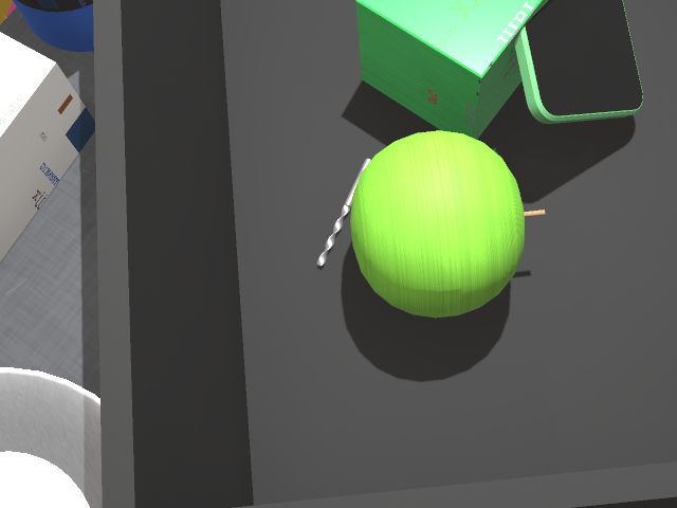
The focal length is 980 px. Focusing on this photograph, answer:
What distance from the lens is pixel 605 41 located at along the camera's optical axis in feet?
1.550

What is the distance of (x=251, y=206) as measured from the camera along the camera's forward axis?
1.639ft

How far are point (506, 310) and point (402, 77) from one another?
125mm

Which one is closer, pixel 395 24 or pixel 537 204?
pixel 395 24

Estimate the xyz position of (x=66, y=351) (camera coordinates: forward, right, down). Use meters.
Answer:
(0.484, -0.134, 0.048)

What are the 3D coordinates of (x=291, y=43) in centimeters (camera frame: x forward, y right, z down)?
(52.8, -2.5, -11.3)

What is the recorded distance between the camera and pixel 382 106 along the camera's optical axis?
0.513m

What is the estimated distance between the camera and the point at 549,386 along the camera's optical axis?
46.2 centimetres

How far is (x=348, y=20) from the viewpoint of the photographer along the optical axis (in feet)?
1.740

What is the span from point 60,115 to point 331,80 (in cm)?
14.0

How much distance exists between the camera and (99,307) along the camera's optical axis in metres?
0.259

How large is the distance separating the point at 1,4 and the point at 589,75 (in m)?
0.998

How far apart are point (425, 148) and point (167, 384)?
174 mm

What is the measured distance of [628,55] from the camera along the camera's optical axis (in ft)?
1.579

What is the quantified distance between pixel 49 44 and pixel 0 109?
10.2cm

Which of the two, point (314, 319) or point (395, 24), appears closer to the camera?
point (395, 24)

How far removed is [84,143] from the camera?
51.7 centimetres

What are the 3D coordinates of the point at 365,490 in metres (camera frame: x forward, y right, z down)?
(0.452, 0.012, 0.109)

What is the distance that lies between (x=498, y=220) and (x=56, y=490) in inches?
9.43

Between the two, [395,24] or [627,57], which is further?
[627,57]

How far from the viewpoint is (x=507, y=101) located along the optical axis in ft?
1.673
